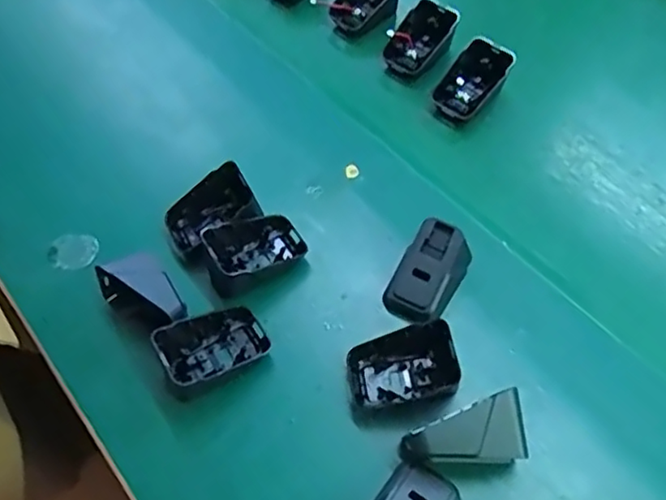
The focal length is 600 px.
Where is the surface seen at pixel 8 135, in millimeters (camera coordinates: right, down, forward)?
(-316, -112, 588)

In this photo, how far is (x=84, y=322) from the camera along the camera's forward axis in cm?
42.9

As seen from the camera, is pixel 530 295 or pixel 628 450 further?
pixel 530 295

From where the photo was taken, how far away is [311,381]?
15.72 inches

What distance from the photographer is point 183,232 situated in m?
0.454

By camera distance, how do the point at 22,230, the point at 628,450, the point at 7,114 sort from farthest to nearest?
the point at 7,114 → the point at 22,230 → the point at 628,450

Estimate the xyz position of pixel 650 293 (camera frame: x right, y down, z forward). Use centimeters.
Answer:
(22.3, 3.1, 42.5)

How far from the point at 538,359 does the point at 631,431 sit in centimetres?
6.8

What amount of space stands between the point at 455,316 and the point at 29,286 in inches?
12.39

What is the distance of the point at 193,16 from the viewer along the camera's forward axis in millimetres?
583

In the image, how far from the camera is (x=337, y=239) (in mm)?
452

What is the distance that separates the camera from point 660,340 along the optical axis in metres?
0.407

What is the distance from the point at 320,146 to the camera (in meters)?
0.497

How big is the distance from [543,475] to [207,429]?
20.8 centimetres

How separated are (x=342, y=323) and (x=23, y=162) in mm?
359

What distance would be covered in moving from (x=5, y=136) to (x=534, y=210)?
497 millimetres

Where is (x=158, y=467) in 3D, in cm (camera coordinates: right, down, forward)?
(-10.9, 13.6, 37.8)

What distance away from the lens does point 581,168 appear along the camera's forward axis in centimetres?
48.9

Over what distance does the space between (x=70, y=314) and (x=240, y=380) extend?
138 mm

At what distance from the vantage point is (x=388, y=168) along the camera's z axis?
0.487m

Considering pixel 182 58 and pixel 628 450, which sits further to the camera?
pixel 182 58

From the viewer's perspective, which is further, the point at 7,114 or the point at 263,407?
the point at 7,114

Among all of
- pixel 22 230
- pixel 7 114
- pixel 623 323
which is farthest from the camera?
pixel 7 114
